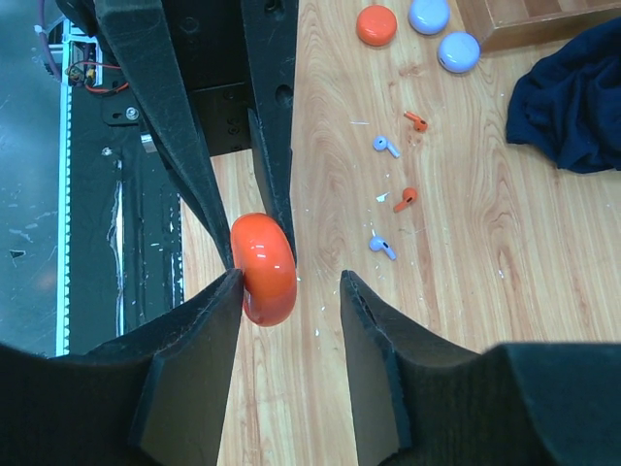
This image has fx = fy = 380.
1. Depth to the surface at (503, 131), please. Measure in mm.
approx. 457 mm
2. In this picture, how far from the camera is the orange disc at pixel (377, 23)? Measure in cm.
approx. 44.9 cm
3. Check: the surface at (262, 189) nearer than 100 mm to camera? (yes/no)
no
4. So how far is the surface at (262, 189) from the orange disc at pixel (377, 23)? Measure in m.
approx. 0.362 m
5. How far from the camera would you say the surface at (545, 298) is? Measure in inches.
approx. 16.7 in
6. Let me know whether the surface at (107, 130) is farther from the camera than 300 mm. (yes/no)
yes
